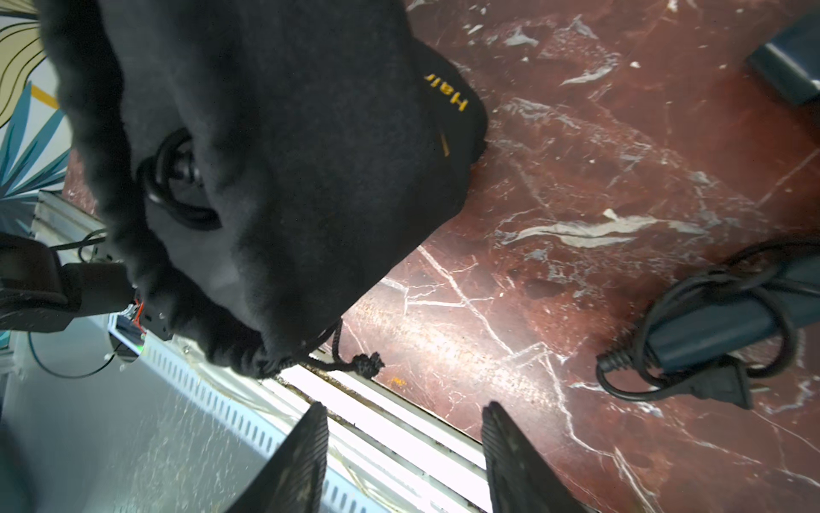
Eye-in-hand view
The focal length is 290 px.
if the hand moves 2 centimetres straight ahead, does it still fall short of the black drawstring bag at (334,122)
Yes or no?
yes

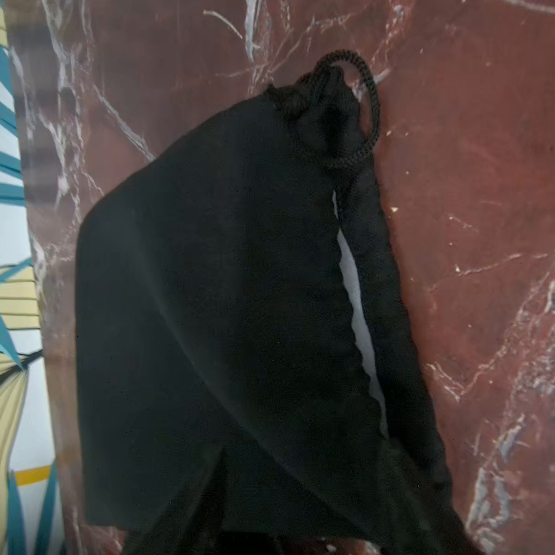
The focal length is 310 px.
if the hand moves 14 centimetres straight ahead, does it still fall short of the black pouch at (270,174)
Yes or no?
no

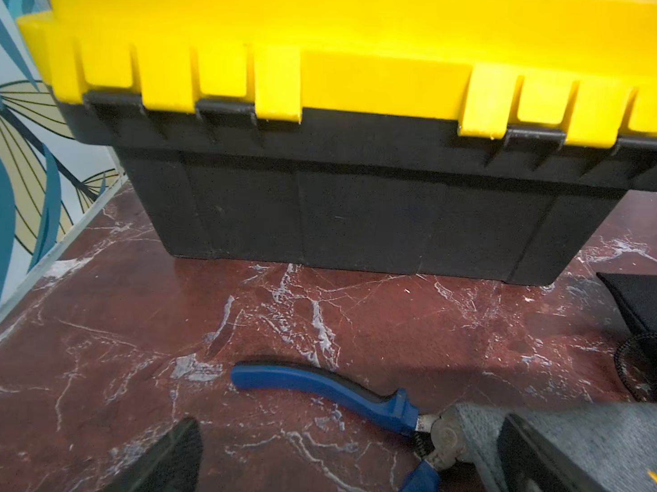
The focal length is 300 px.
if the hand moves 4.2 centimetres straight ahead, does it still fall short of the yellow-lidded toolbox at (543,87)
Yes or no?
yes

